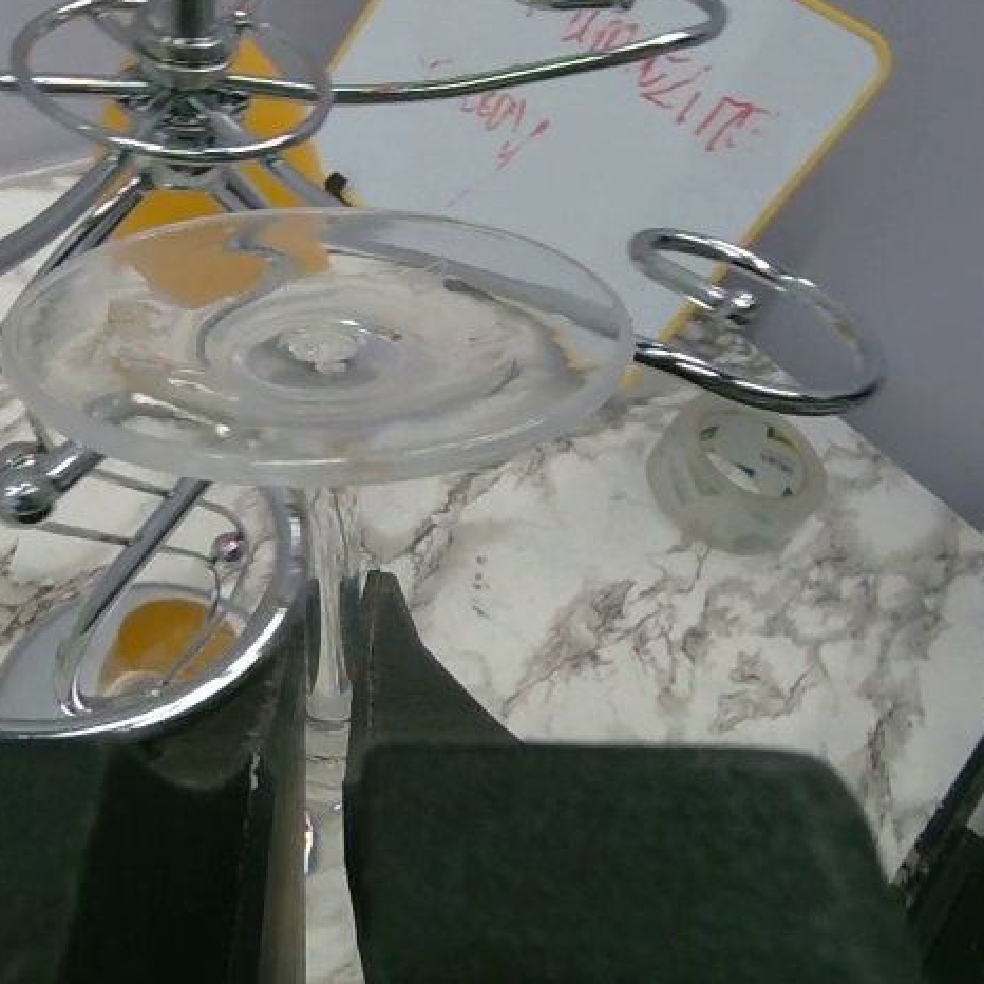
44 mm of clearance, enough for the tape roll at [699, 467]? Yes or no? No.
